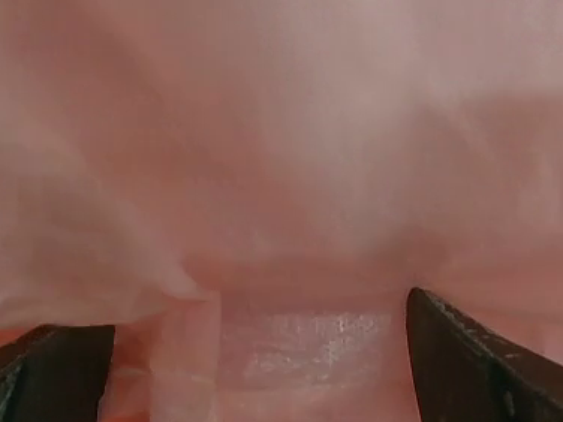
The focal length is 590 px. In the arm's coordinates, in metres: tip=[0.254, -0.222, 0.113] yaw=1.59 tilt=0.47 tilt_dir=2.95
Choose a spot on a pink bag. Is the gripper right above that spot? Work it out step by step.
Pink bag: pixel (205, 108)
Spot straight below the gripper: (259, 299)
Gap right in the picture ≈ -0.011 m
Gap up in the picture ≈ 0.050 m
Picture right, in the arm's axes = (cos(yaw), sin(yaw)) = (cos(1.59), sin(1.59)) = (-0.019, 1.000)
Picture up, in the arm's axes = (-sin(yaw), cos(yaw)) = (-1.000, -0.019)
Move = gap right × picture right + gap up × picture up = -0.011 × (-0.019, 1.000) + 0.050 × (-1.000, -0.019) = (-0.050, -0.012) m
Goal = tip + move = (0.254, -0.222) + (-0.050, -0.012) = (0.204, -0.234) m
Length of the move = √((-0.050)² + (-0.012)²) = 0.051 m
Lined up (within 0.02 m)? 0.051 ≥ 0.02, so no
